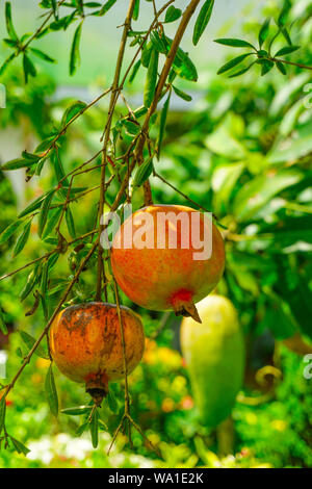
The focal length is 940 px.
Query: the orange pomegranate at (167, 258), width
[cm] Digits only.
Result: 7.8
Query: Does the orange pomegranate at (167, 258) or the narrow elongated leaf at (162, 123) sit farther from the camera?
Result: narrow elongated leaf
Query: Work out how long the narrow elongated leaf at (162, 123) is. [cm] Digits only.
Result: 5.4
